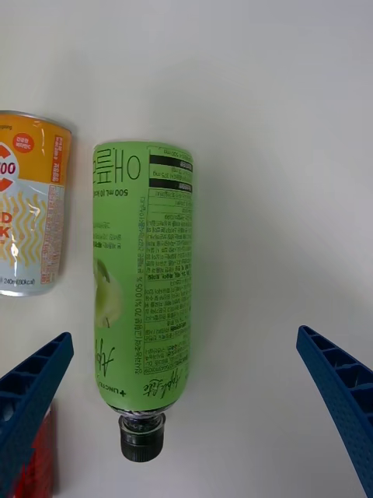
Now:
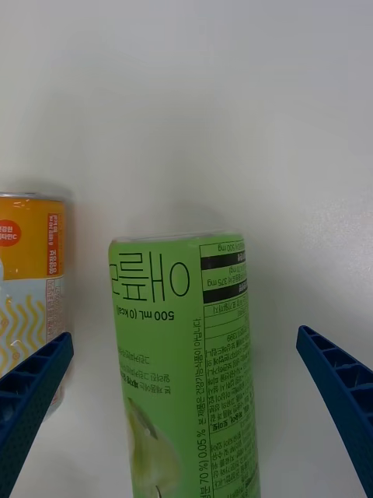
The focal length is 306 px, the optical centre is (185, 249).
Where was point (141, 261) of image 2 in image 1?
[109, 154]
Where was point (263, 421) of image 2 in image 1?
[202, 312]
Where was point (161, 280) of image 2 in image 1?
[121, 167]
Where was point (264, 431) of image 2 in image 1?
[202, 321]
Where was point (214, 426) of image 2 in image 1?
[149, 276]
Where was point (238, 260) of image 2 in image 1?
[181, 165]
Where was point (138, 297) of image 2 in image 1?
[106, 180]
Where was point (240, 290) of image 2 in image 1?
[180, 187]
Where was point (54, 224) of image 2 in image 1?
[59, 144]
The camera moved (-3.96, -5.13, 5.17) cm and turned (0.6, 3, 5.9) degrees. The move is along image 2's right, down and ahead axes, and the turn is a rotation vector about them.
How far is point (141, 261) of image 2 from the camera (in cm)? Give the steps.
Match in image 1: (109, 154)
Lens distortion: small
With the camera's turn undone = (109, 154) rotated by (-0.6, -3, -5.9) degrees = (83, 165)
Parallax in y = 165 - 261 = -96 px
Pixels from centre = 165 - 249 = -84 px
Depth = (focal length × move down - pixels from centre × move ahead) / parallax = (306 × (-5.13) - (-84) × 5.17) / (-96) = (-1569.78 - (-434.28)) / (-96) = -1135.5 / (-96) = 11.8 cm
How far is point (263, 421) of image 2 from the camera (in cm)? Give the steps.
Match in image 1: (202, 312)
Lens distortion: small
With the camera's turn undone = (202, 312) rotated by (-0.6, -3, -5.9) degrees = (193, 314)
Parallax in y = 314 - 421 = -107 px
Pixels from centre = 314 - 249 = 65 px
Depth = (focal length × move down - pixels from centre × move ahead) / parallax = (306 × (-5.13) - 65 × 5.17) / (-107) = (-1569.78 - 336.05) / (-107) = -1905.83 / (-107) = 17.8 cm
